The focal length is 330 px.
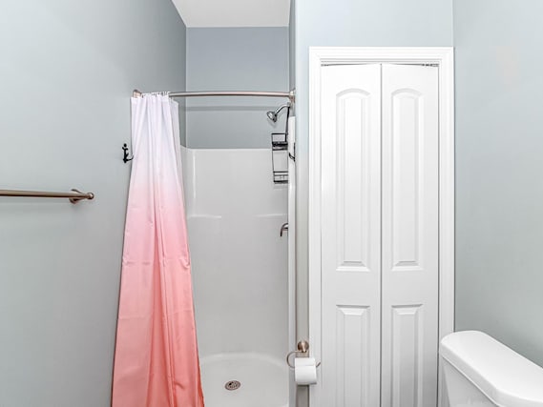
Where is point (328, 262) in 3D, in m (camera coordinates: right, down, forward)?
(0.26, 0.26, 1.46)

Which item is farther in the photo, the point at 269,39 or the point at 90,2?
the point at 269,39

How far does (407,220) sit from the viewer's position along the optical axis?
4.74ft

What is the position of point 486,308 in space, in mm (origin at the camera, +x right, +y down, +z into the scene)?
(817, 399, 1229)

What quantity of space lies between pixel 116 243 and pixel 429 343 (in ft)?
4.80

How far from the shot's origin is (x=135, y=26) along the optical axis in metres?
1.68

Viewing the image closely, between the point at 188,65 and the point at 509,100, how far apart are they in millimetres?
2338

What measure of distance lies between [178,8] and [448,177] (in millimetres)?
2193

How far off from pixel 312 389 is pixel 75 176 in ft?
4.29

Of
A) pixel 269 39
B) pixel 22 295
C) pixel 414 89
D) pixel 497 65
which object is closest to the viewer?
pixel 22 295

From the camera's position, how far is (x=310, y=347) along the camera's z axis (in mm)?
1461

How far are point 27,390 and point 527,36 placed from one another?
1.83m

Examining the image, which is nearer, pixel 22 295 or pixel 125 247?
pixel 22 295

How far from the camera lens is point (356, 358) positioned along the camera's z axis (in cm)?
145

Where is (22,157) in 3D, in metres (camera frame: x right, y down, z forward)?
(-0.70, -0.13, 0.96)

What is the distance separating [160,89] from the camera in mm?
2069

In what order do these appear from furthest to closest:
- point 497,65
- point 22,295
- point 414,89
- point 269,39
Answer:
1. point 269,39
2. point 414,89
3. point 497,65
4. point 22,295

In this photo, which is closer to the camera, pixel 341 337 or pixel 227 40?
pixel 341 337

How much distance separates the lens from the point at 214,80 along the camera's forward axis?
2727 millimetres

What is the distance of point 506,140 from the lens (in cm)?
111

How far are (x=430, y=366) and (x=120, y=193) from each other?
1.60 meters

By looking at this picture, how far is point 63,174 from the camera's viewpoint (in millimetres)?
1130

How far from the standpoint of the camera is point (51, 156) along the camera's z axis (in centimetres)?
107
